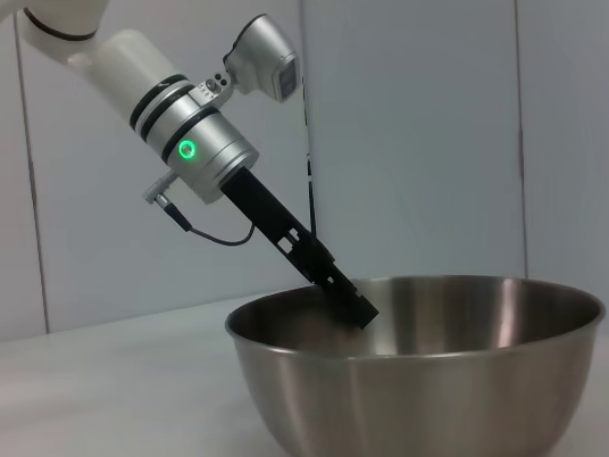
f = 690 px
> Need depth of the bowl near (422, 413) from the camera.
The range from the camera to the bowl near (422, 413) is 31.9 centimeters.
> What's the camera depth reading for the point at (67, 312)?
The depth of the point at (67, 312) is 84.9 centimeters.
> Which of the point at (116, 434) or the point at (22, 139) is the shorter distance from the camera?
Comparing how far the point at (116, 434) and the point at (22, 139) are from the camera, the nearer is the point at (116, 434).
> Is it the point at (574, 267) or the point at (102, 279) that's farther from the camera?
In this photo, of the point at (574, 267) and the point at (102, 279), the more distant one is the point at (102, 279).
